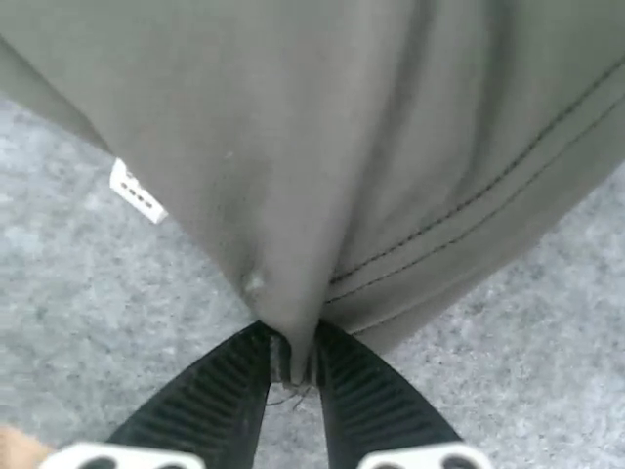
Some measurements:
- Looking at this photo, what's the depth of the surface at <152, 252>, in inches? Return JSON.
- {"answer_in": 4.3}
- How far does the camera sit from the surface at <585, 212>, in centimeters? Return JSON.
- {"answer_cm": 11.8}
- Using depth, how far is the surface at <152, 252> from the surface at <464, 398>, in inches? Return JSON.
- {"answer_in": 4.0}
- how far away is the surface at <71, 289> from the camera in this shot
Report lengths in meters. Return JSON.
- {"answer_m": 0.109}
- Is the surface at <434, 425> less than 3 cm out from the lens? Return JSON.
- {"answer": false}
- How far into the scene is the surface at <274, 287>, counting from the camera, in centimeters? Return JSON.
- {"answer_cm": 11.6}
